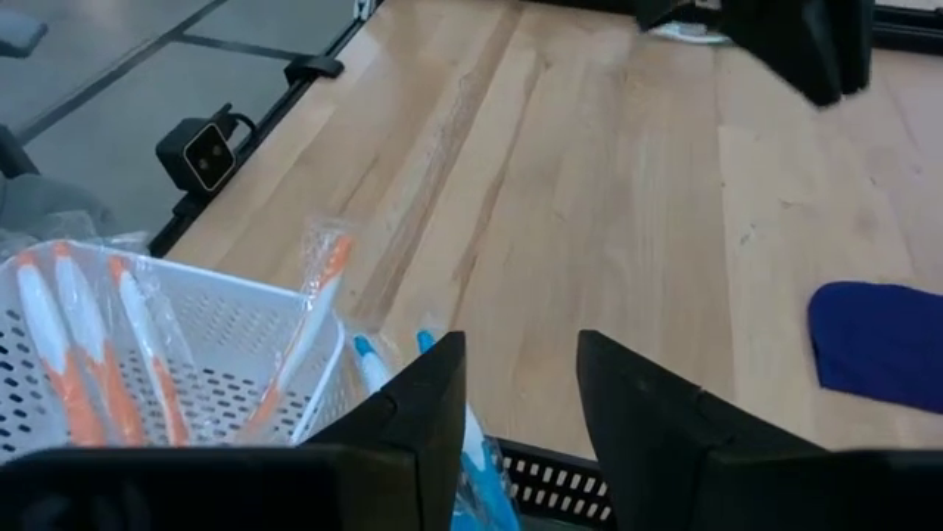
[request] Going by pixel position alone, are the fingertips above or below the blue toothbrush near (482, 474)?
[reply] above
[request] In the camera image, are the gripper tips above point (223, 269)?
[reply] no
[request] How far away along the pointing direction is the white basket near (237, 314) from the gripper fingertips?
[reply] 13.9 centimeters
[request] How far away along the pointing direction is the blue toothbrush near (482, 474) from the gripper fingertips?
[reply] 7.5 centimeters
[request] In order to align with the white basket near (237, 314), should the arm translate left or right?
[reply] left
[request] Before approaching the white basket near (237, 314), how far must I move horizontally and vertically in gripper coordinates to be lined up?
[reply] 14.1 centimeters left; 6.1 centimeters down
